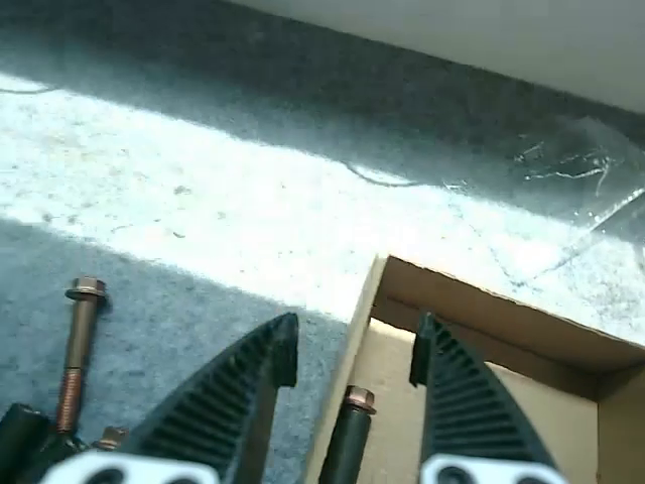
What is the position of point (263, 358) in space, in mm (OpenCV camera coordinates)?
(-17, 28, 109)

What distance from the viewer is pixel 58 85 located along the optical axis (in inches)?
11.98

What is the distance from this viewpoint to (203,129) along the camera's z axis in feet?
1.002

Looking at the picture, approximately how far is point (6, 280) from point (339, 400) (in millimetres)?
191

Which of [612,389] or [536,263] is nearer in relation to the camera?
[612,389]

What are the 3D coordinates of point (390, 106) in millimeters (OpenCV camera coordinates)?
(42, -101, 339)

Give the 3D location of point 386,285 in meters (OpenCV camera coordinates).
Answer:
(0.029, 0.024, 0.257)

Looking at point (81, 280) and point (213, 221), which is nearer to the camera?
point (81, 280)

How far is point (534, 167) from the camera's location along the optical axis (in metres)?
0.327

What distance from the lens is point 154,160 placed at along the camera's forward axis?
290 mm

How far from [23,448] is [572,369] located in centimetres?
28.6

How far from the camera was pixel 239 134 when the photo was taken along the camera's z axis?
30.8 centimetres

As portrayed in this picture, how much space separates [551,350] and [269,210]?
185 millimetres

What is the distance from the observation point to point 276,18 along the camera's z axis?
1.185 feet

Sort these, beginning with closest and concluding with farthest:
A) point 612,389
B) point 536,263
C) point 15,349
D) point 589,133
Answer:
1. point 15,349
2. point 612,389
3. point 536,263
4. point 589,133

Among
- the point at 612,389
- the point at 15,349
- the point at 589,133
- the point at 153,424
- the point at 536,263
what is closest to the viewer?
the point at 153,424

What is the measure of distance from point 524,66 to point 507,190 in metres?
0.113

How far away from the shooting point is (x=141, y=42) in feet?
1.086

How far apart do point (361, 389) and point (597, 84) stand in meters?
0.306

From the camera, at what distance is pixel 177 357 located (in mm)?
240

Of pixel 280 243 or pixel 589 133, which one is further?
pixel 589 133

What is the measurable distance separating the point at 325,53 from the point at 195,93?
105 millimetres

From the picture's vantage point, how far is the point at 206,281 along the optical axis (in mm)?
260
